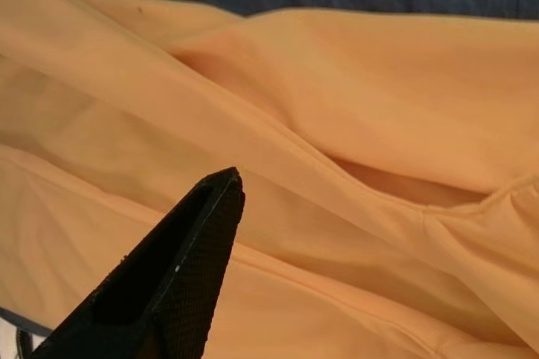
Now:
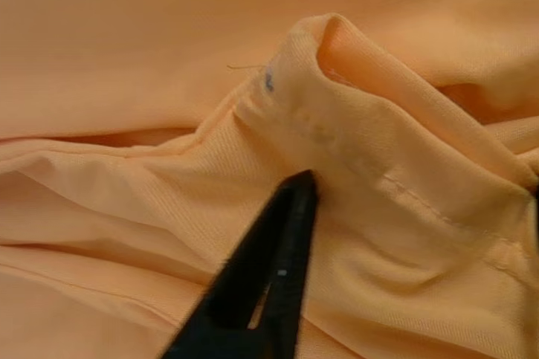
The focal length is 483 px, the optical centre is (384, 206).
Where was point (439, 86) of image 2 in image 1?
out of view
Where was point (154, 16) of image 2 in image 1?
[463, 121]
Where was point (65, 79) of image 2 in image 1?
[388, 157]
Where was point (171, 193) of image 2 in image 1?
[462, 248]
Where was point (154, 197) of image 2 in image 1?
[450, 249]
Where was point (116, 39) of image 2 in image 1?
[431, 133]
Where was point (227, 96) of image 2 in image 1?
[517, 184]
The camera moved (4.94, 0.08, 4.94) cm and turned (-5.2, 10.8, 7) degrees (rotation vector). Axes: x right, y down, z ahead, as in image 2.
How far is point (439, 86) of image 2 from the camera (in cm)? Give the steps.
Match in image 1: out of view, so can't triangulate
Estimated depth ~ 10.8 cm
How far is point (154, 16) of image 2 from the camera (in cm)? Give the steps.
Match in image 1: (463, 121)
Lens distortion: small
Without the rotation = (463, 121) rotated by (5.2, -10.8, -7) degrees = (358, 73)
Parallax in x = 358 - 154 = 204 px
Pixels from centre = 358 - 384 = -26 px
Depth = (focal length * move right - pixels from centre * move ahead) / parallax = (483 * 4.94 - (-26) * 4.94) / 204 = (2386.02 - (-128.44)) / 204 = 2514.46 / 204 = 12.3 cm
